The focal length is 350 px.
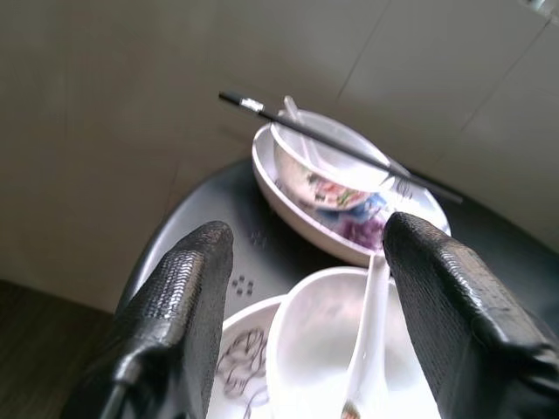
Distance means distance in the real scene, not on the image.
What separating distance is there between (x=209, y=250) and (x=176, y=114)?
49.1 centimetres

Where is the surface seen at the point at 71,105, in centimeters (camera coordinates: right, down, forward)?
(-31.6, -15.2, 53.3)

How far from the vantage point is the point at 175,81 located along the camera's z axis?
0.50 m

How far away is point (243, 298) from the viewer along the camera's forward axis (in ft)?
0.73

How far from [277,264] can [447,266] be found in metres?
0.20

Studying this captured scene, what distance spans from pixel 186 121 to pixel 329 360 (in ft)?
1.43

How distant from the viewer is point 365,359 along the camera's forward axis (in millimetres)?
174

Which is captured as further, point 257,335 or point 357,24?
point 357,24

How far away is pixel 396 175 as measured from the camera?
1.136ft

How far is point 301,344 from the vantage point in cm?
17.8

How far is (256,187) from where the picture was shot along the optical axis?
0.33 m

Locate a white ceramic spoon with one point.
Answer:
(367,332)

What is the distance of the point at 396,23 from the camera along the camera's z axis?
17.17 inches

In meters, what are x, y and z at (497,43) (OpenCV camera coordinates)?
(0.275, -0.204, 0.442)

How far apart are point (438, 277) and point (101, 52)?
0.54 metres

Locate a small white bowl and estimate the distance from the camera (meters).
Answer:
[337,337], 0.191 meters

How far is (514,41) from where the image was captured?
44.0 cm

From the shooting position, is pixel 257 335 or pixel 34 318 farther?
pixel 34 318

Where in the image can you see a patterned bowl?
(322,169)

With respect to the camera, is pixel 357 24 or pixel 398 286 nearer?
pixel 398 286
